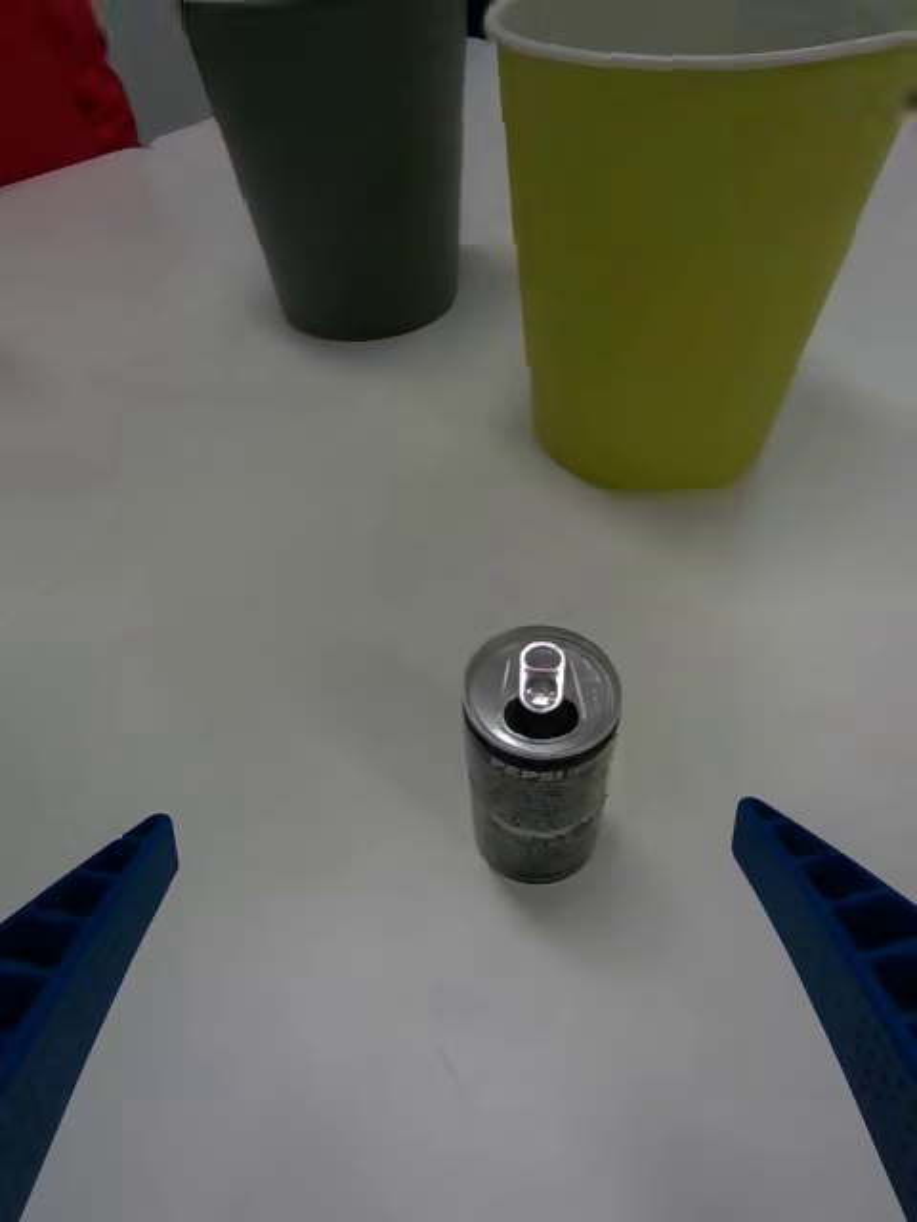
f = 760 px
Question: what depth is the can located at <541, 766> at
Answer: 23.0 centimeters.

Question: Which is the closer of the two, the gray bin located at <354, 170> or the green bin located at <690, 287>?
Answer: The green bin.

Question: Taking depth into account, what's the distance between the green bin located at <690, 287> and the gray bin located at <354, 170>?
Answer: 28.2 centimeters.

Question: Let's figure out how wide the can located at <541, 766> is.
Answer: 4.9 centimeters.

